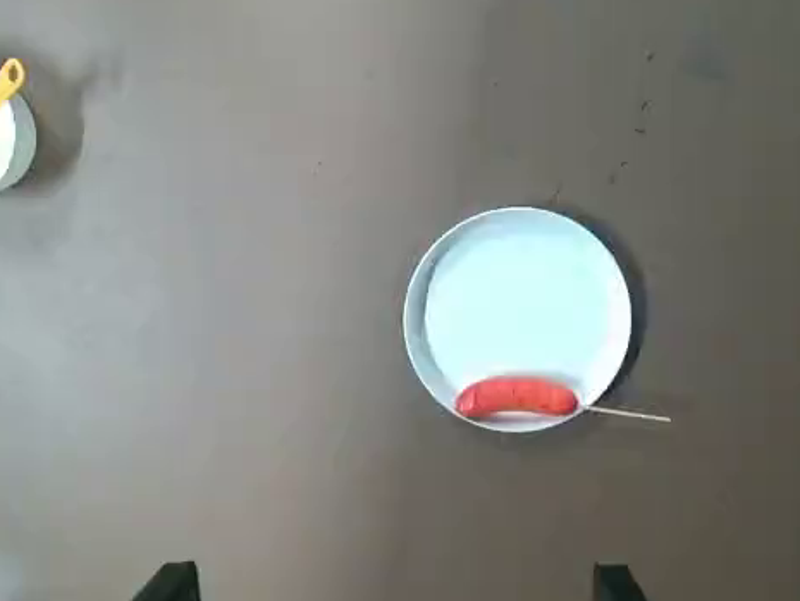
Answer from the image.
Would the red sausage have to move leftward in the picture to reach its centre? yes
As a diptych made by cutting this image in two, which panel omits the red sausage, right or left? left
